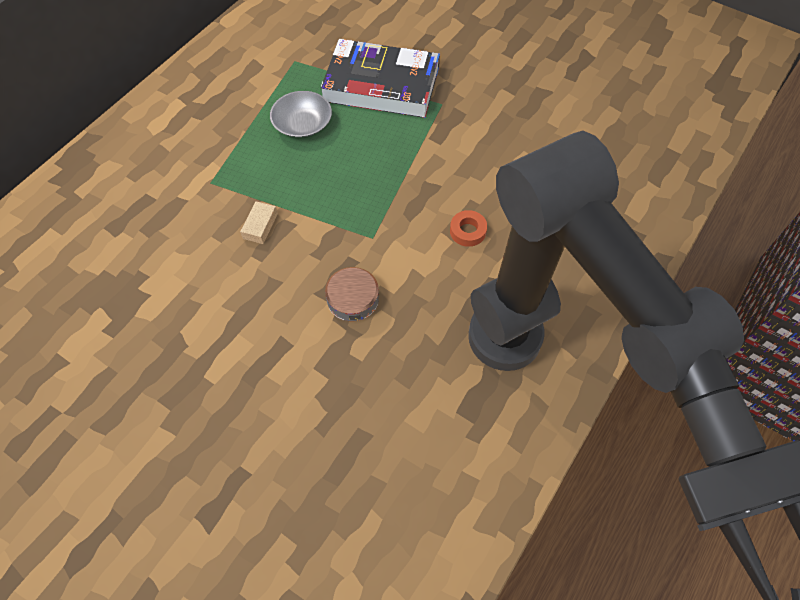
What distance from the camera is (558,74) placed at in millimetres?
1336

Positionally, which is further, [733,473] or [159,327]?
[159,327]

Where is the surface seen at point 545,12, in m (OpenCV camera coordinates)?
(0.310, -0.612, 1.426)

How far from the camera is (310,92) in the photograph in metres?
1.278

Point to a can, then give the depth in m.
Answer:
[352,294], 1.055 m

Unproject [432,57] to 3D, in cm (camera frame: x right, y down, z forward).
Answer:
(6.4, -47.4, 131.1)

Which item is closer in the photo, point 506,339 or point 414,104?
point 506,339

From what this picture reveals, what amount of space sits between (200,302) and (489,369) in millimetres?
477

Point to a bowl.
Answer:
(300, 114)

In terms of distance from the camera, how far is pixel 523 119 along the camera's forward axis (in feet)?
4.195

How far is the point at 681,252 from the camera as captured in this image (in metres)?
1.130

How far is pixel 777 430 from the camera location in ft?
6.210

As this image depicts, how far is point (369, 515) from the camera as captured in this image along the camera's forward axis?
92.6 centimetres

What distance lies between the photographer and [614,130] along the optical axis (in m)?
1.263

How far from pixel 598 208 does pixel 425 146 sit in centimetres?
61.0

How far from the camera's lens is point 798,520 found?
0.670m

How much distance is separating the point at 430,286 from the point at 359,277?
0.393 feet

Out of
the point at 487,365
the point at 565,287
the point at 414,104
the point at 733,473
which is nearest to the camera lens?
the point at 733,473

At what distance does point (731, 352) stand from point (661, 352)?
0.089 m
